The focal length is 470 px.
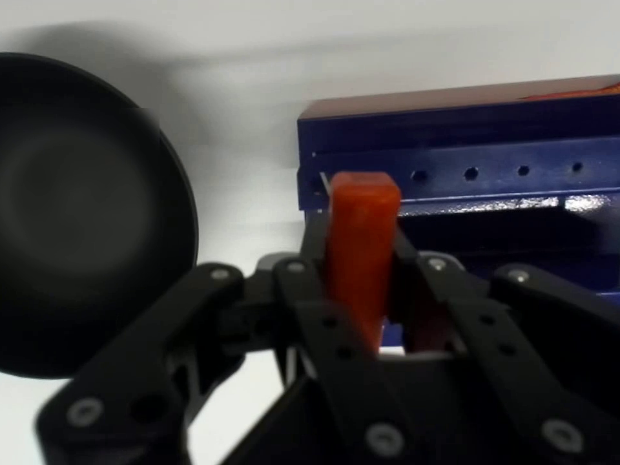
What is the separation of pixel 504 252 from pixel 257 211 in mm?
162

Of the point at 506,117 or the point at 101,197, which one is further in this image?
the point at 101,197

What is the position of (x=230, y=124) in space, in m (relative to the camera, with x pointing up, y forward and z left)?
(0.072, 0.314, 0.054)

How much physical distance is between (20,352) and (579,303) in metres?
0.306

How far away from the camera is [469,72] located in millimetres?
302

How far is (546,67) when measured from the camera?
0.300 meters

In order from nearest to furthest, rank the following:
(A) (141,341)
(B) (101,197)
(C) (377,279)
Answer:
(A) (141,341) → (C) (377,279) → (B) (101,197)

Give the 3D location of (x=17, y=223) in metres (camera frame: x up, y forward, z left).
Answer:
(0.006, 0.315, 0.203)

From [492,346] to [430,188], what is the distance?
175 mm

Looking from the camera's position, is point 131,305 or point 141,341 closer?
point 141,341

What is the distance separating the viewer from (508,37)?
29.7 centimetres

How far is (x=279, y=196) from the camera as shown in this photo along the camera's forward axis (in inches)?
12.70

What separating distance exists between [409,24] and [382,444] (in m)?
0.283

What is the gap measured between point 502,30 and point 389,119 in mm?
95

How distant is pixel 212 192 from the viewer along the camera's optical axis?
32.4 cm

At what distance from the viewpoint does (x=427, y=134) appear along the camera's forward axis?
0.274 metres

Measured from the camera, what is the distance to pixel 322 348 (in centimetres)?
8.8

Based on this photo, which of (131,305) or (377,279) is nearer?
(377,279)

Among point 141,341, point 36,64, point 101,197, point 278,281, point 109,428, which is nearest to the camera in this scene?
point 109,428

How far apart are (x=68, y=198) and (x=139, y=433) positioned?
286mm

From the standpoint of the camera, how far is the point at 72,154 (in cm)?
30.9

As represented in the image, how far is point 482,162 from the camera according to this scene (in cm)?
25.4

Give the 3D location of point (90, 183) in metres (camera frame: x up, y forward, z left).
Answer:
(0.033, 0.314, 0.150)
